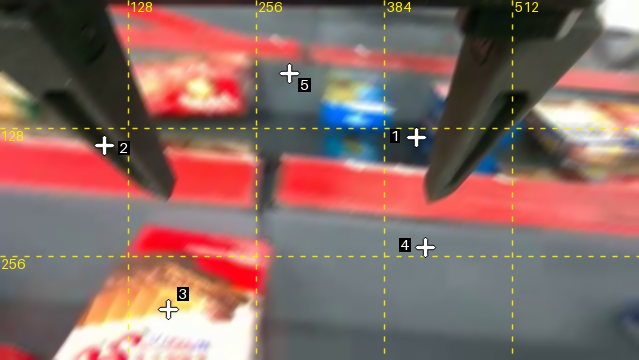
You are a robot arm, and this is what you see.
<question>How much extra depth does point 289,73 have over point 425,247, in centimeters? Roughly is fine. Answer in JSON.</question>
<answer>{"result_cm": 36}</answer>
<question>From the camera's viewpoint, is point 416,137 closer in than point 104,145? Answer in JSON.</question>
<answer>{"result": false}</answer>
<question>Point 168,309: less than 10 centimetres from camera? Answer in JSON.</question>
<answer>{"result": false}</answer>
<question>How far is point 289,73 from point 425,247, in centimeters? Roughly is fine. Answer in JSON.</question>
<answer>{"result_cm": 47}</answer>
